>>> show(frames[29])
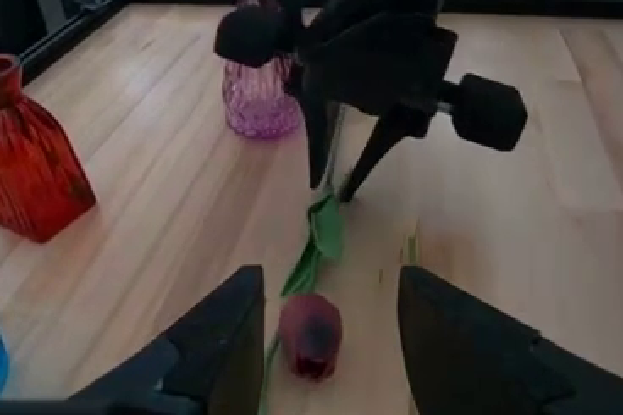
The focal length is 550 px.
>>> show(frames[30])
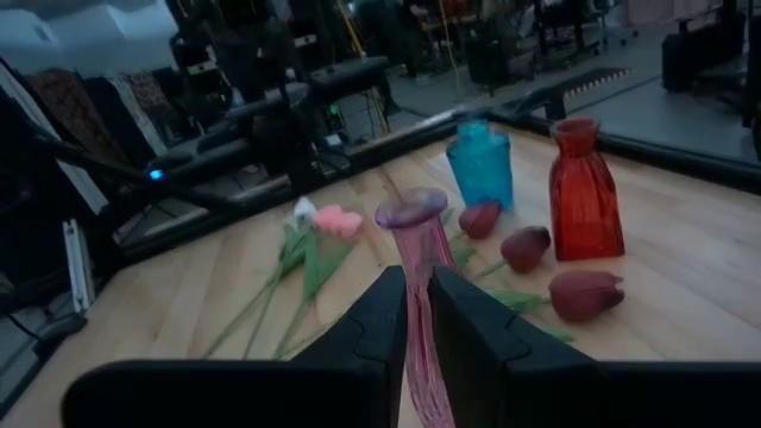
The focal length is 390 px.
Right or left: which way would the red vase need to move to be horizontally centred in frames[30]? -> left
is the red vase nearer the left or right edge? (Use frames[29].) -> left
